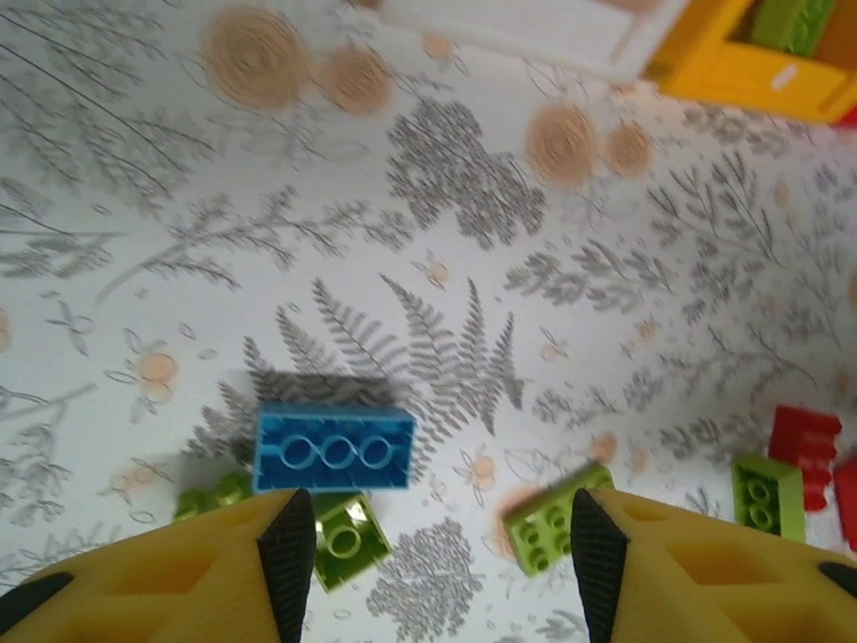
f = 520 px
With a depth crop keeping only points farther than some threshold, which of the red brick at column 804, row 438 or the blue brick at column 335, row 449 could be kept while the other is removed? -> The red brick.
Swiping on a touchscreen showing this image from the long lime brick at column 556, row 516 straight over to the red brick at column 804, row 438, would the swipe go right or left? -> Right.
